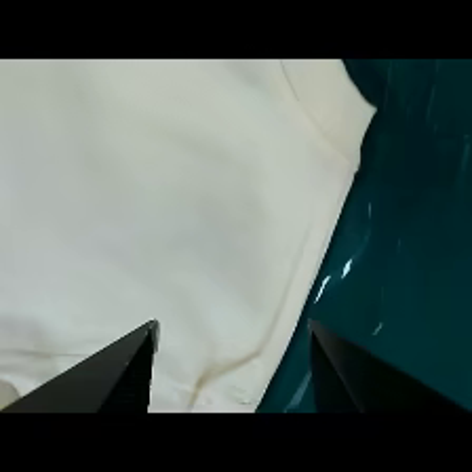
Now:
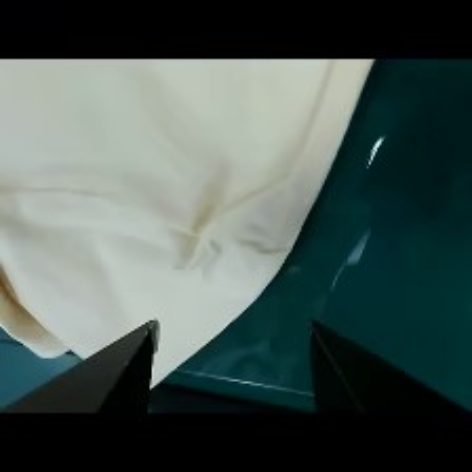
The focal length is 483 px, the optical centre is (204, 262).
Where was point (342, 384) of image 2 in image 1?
on the gripper
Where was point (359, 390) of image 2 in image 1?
on the gripper
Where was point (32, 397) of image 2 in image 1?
on the gripper
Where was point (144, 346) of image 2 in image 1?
on the gripper
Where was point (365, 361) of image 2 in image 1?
on the gripper
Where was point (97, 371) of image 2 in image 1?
on the gripper
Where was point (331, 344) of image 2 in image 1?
on the gripper
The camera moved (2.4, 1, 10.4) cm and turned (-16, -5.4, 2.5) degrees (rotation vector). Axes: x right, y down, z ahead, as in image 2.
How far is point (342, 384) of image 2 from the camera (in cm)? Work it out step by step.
Same point in image 1: it moves with the camera, so can't triangulate
Estimated depth ≈ 13.7 cm
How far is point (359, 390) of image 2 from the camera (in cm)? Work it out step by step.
Same point in image 1: it moves with the camera, so can't triangulate
Estimated depth ≈ 12.6 cm
